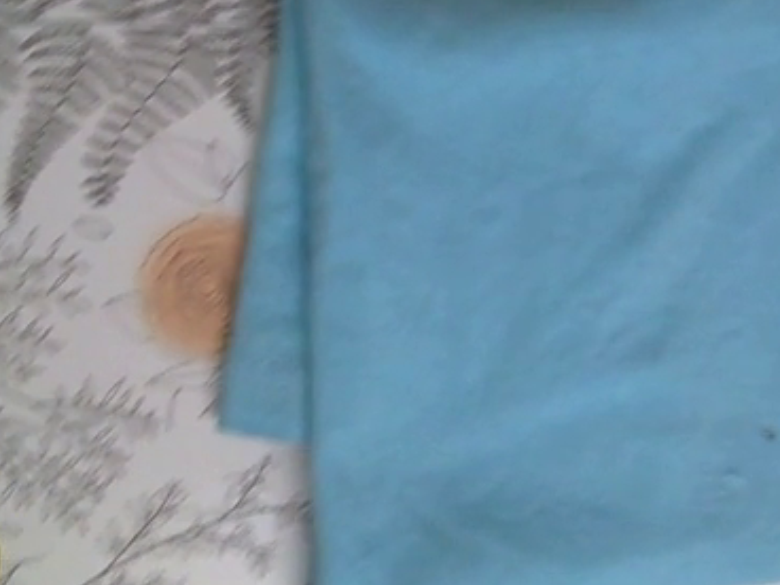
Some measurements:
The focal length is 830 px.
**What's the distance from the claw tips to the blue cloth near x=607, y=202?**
approx. 6.9 in

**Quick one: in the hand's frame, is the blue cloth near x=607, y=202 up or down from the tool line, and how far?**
down: 1.4 in

